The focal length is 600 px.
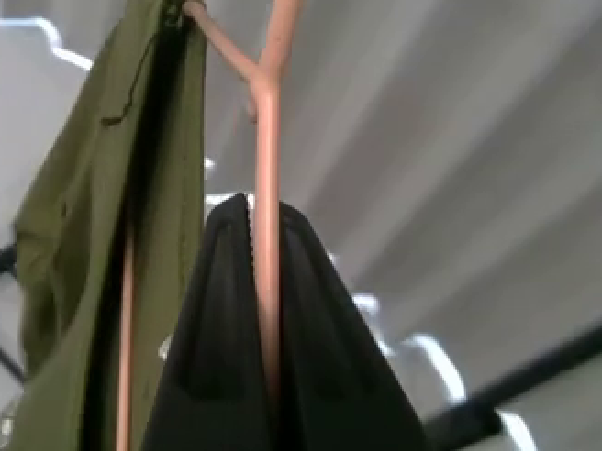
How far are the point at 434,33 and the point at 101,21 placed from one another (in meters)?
0.807

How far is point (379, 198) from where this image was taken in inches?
51.40

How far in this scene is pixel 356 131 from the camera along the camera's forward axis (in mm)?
1233

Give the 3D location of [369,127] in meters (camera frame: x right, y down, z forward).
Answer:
(0.131, -0.194, 1.212)

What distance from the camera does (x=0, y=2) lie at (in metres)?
1.533

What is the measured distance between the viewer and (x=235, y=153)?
1.433m

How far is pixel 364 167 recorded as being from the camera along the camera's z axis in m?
1.272

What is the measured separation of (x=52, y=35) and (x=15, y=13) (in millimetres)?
116

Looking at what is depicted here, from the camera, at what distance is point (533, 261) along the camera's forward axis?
1173 mm

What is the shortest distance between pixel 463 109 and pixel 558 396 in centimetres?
66.5

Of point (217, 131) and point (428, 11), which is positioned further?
point (217, 131)

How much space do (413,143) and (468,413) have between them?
71.2 centimetres

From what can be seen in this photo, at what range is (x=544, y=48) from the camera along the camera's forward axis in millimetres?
969

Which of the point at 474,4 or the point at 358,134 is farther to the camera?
the point at 358,134

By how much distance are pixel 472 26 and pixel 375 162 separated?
334 millimetres

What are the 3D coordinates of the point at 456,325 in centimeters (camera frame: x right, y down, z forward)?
(32.8, 21.6, 135.5)

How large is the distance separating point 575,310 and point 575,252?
0.130 meters

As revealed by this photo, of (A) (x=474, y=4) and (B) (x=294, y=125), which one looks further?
(B) (x=294, y=125)

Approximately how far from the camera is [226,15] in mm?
1248

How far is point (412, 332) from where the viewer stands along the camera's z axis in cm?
144.4

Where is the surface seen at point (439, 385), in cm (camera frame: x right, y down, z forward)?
(31.5, 37.2, 144.5)
